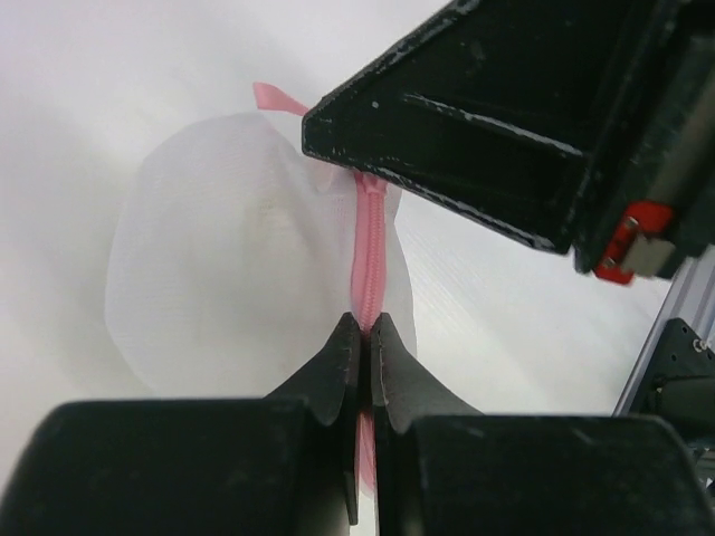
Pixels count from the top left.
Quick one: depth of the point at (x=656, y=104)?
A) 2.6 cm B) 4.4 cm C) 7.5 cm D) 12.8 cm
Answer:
C
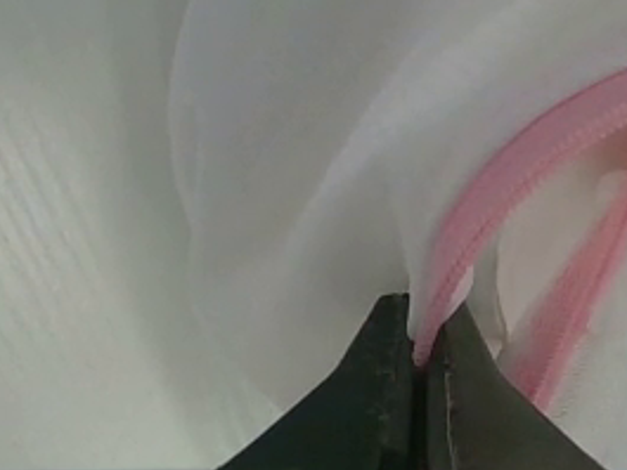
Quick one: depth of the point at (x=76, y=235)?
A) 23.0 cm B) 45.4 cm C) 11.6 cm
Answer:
A
